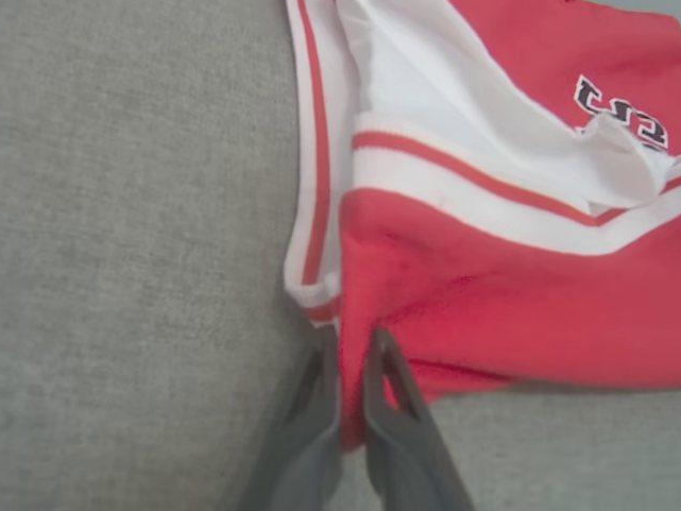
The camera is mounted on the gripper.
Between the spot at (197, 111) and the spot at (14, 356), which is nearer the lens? spot at (14, 356)
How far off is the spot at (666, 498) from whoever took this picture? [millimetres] 153
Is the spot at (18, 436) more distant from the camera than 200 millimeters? no
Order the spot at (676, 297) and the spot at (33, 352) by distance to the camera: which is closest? spot at (33, 352)
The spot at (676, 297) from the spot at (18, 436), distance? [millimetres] 199
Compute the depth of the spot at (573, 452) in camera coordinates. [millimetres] 144
